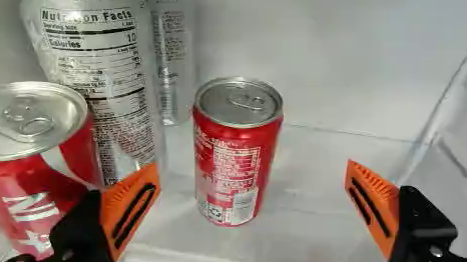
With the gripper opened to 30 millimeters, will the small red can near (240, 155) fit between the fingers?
No
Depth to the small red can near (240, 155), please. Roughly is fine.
It's about 14 centimeters away.
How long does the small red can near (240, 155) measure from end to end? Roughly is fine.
Probably 11 centimeters.
